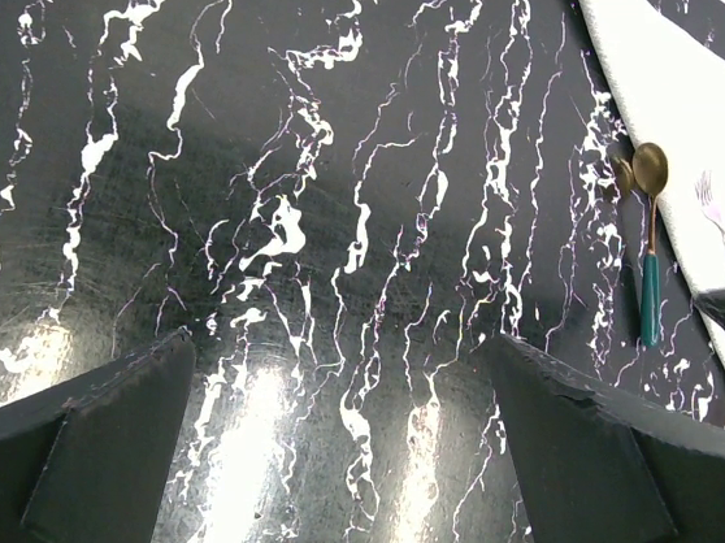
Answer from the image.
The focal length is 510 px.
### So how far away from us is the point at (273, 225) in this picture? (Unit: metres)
0.339 m

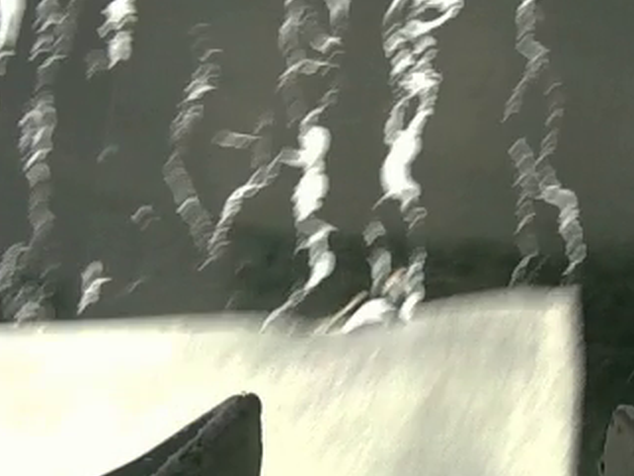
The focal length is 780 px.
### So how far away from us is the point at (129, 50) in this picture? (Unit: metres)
0.317 m

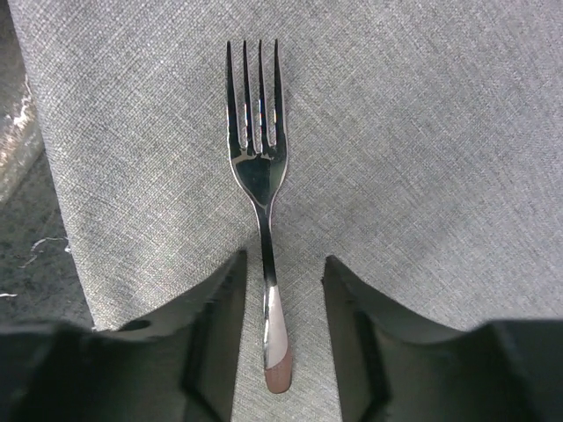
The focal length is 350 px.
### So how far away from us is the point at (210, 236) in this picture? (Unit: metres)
0.146 m

